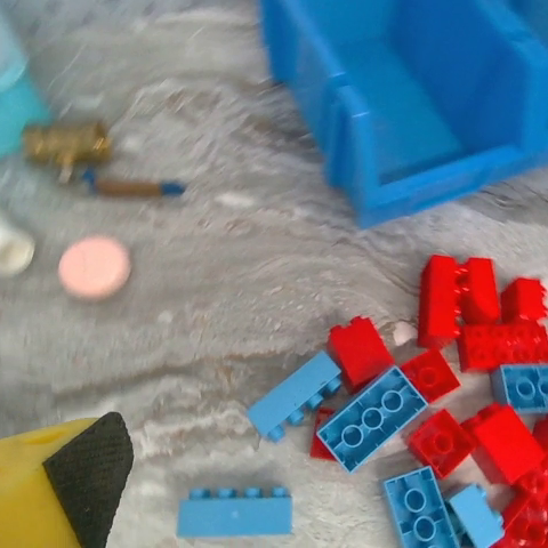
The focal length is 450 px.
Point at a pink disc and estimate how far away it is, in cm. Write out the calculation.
Location: (94, 266)
Edges: (94, 236), (94, 299)
Size in the image = 299 - 236 = 63 px
Real size ~ 4.8 cm
Depth = focal length * real size / size in the image = 450 * 4.8 / 63 = 34.3 cm
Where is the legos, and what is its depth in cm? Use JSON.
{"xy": [371, 417], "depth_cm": 27.9}
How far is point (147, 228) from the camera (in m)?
0.362
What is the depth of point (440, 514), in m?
0.276
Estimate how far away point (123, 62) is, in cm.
44.1
